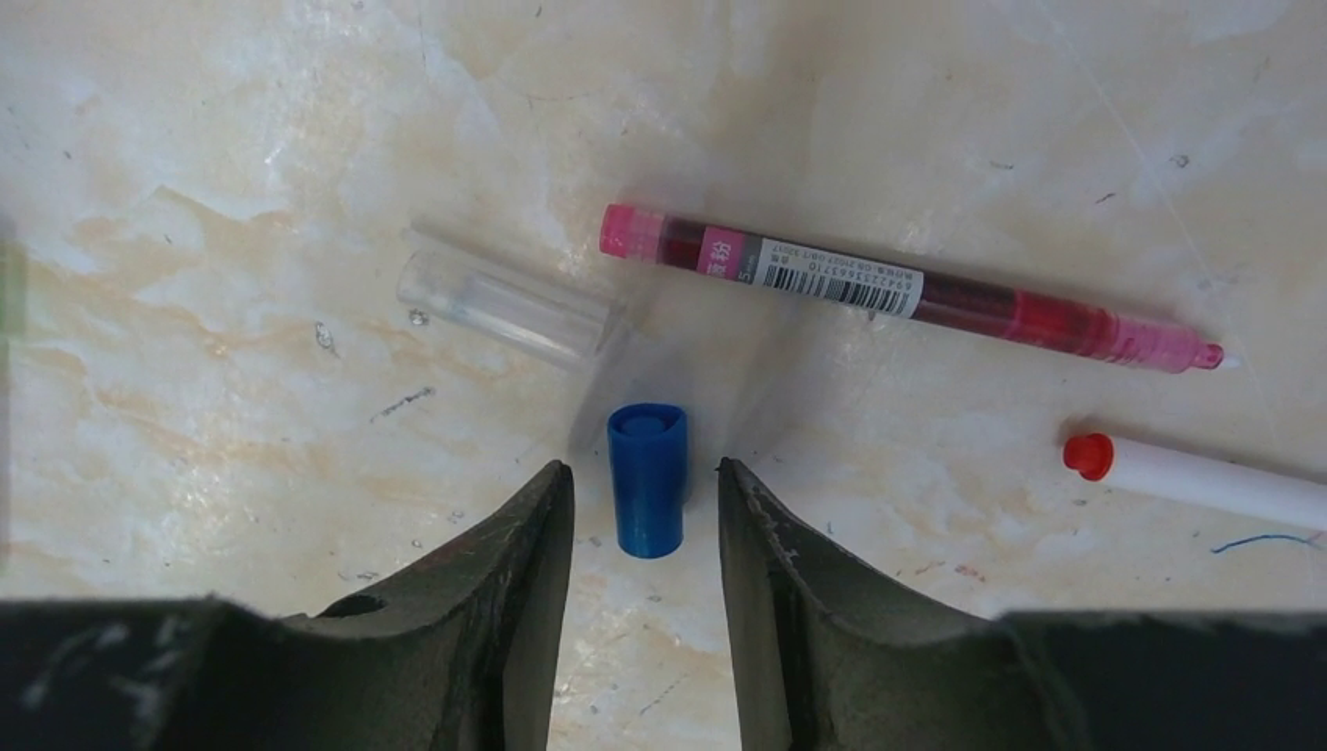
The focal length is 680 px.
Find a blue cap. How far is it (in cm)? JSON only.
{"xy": [647, 426], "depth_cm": 13.9}
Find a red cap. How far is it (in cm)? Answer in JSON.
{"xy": [1089, 449], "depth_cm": 13.4}
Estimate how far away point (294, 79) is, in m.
0.125
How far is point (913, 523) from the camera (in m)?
0.153
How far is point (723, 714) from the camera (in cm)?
18.6
